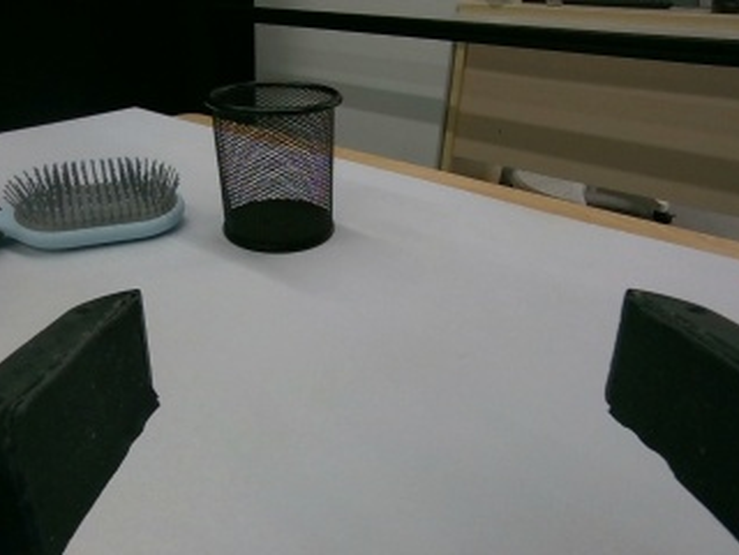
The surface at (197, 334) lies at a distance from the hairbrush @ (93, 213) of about 146 mm.
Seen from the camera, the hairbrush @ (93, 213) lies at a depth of 334 mm.
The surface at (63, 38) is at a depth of 1320 mm.
